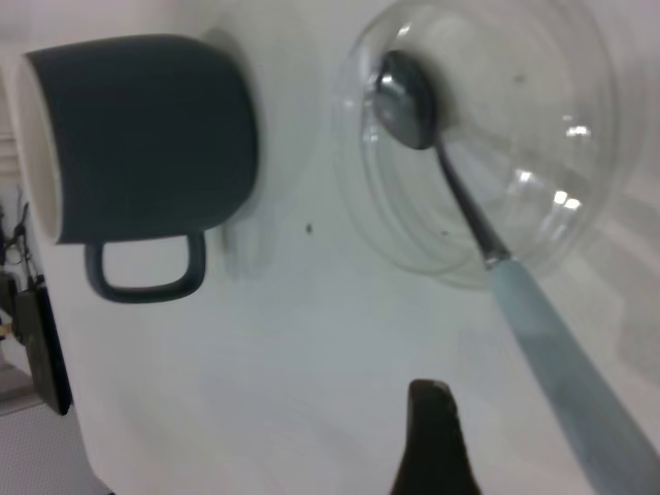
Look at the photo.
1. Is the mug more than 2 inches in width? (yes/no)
yes
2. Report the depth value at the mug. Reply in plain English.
9.9 inches from the camera.
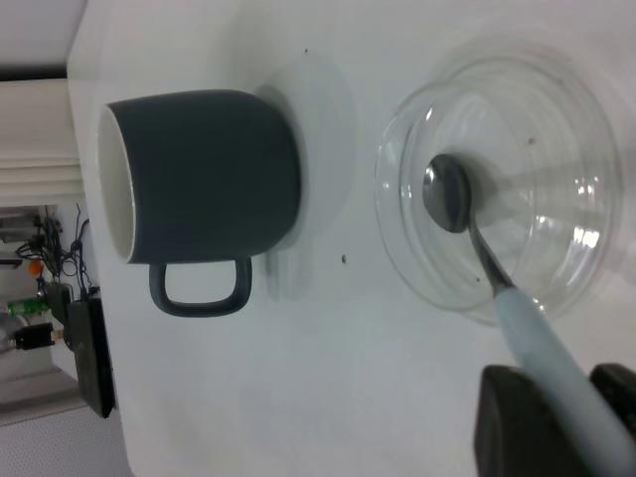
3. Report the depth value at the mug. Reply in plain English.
11.2 inches from the camera.
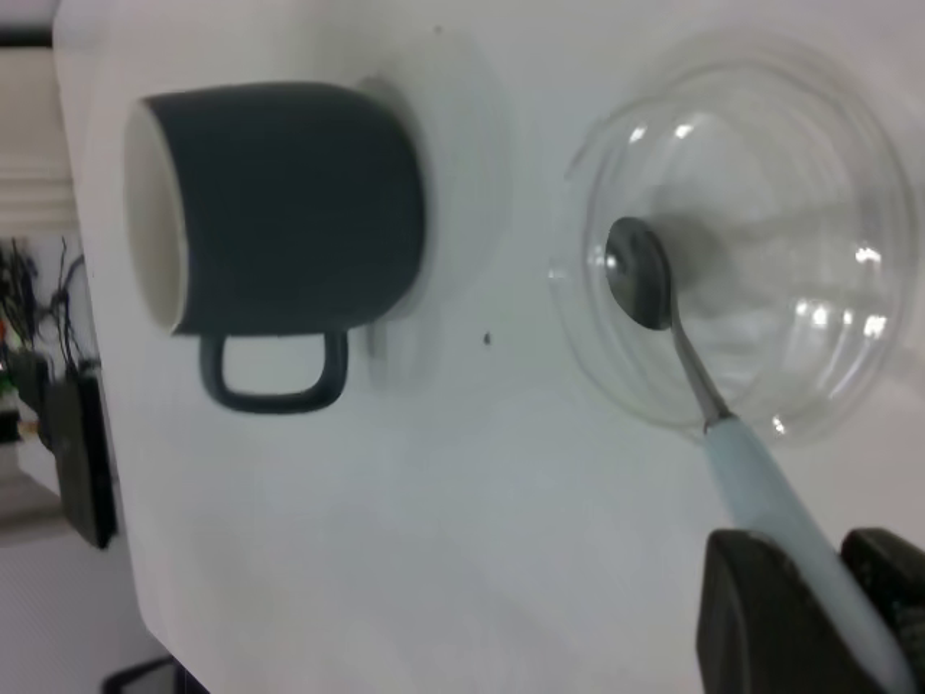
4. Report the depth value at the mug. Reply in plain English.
11.1 inches from the camera.
